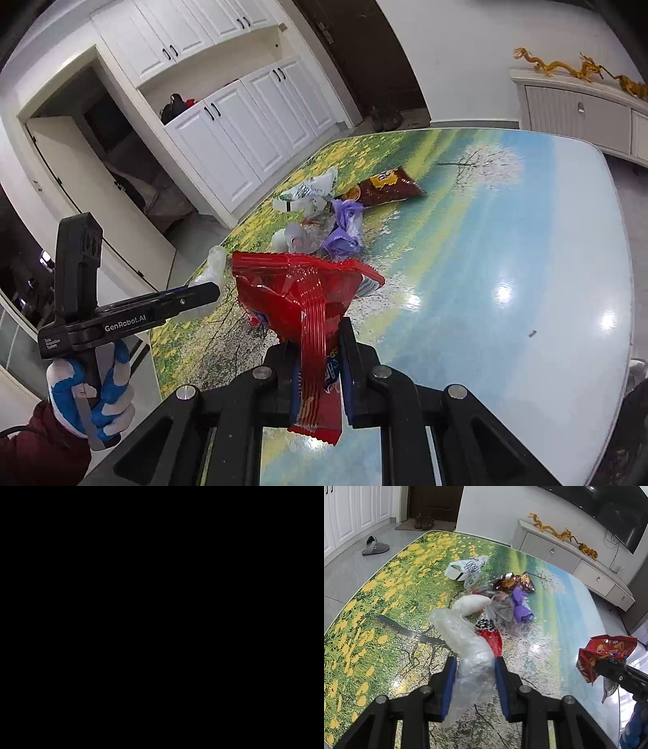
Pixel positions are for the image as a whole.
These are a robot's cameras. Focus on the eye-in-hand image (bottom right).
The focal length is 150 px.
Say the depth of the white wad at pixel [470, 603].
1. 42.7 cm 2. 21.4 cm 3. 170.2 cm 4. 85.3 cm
2
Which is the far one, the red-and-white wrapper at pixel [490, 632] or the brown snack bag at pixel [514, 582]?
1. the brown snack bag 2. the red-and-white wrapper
1
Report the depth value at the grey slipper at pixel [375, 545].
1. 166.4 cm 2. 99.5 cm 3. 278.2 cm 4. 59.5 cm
2
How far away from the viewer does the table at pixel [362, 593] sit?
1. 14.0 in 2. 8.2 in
2
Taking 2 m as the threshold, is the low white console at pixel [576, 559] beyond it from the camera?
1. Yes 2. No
2
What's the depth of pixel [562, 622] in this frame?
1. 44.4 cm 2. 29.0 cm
2
